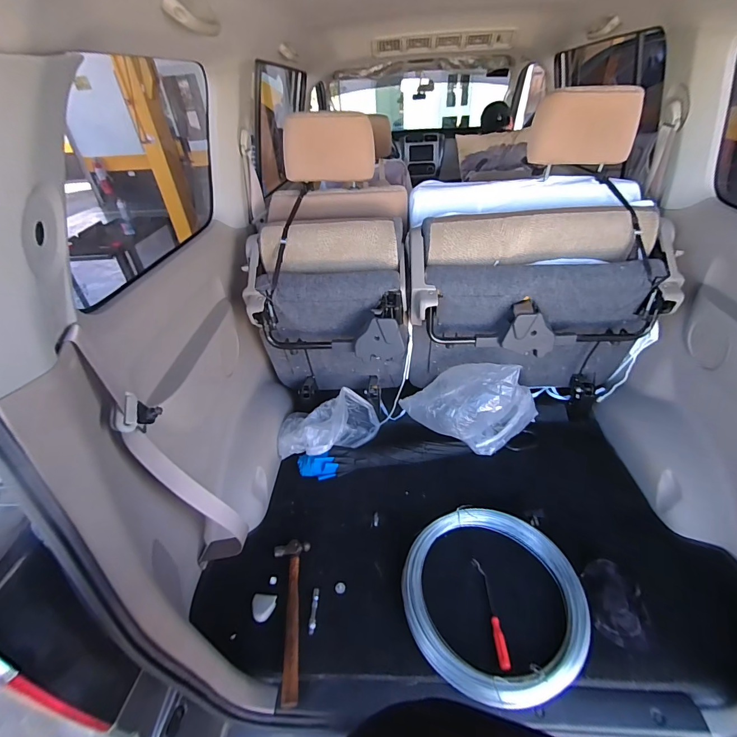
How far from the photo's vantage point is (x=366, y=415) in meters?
1.36

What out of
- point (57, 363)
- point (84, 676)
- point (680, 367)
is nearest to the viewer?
point (57, 363)

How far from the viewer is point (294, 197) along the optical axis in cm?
116.2

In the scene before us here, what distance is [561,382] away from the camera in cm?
137.9

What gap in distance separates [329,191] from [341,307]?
1.310 ft

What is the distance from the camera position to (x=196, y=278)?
0.98 meters

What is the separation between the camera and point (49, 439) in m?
0.44

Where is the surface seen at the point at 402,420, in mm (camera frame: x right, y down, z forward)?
(135, 205, 1433)

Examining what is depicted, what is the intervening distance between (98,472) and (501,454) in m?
1.09

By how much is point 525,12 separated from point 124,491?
1.97m

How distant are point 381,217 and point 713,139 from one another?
0.90m

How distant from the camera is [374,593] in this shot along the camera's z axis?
91.4cm

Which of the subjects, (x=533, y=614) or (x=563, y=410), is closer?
(x=533, y=614)

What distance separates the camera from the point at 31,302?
41.7cm

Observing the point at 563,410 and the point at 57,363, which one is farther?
the point at 563,410

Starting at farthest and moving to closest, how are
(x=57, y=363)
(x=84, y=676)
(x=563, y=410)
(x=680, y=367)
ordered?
(x=563, y=410) > (x=680, y=367) > (x=84, y=676) > (x=57, y=363)

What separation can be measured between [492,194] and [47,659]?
1587mm

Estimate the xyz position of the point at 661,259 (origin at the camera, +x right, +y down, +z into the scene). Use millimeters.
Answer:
(798, -299, 1000)

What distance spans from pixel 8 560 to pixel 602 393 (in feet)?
5.09

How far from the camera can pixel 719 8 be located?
0.86 metres

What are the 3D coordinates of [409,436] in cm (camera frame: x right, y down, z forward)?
(14.5, 24.4, 131.3)

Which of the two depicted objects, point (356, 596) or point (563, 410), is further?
point (563, 410)

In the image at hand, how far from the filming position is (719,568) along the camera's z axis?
84.6 cm
